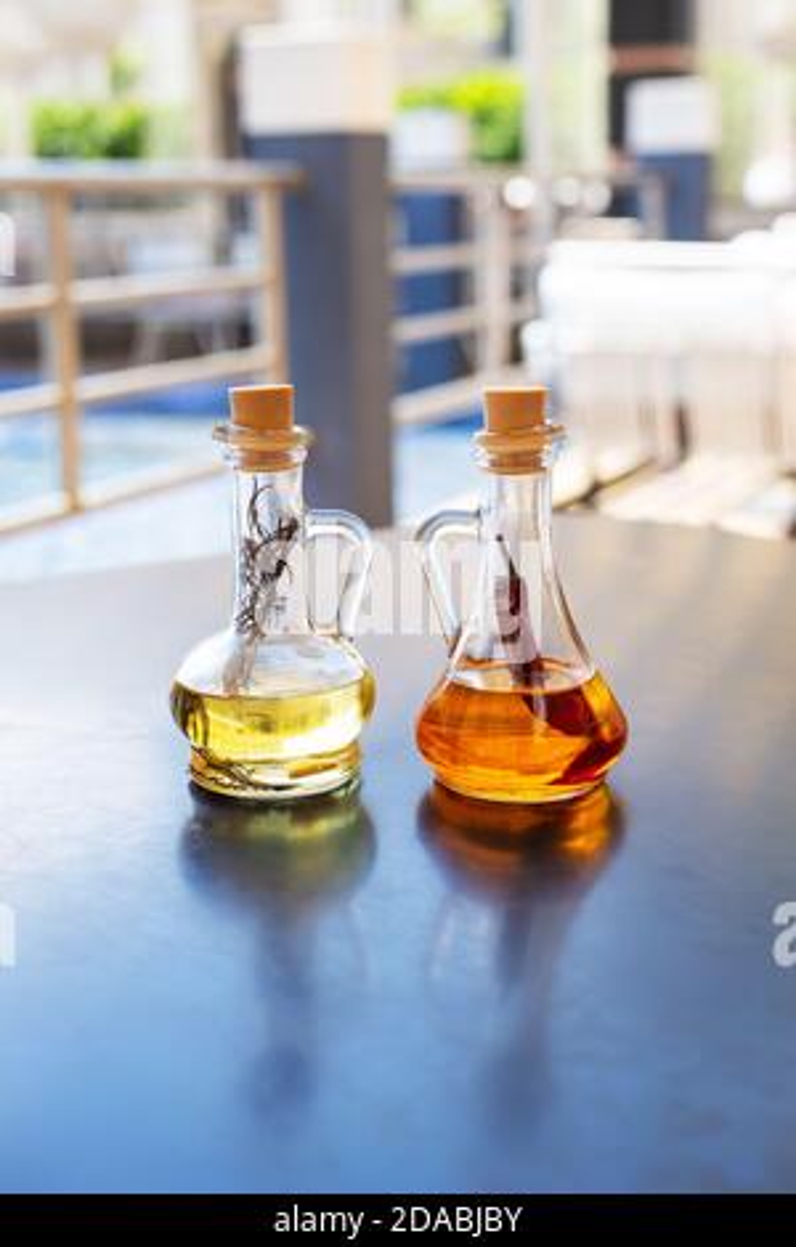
the cork stopper at pixel (264, 428) vs the point at (54, 1009) closest: the point at (54, 1009)
viewer distance to the glass bottle with yellow oil at pixel (274, 640): 41.8 inches
farther item, the point at (680, 1070) vs the point at (330, 733): the point at (330, 733)
distance camera to the glass bottle with orange oil at pixel (513, 635): 41.4 inches
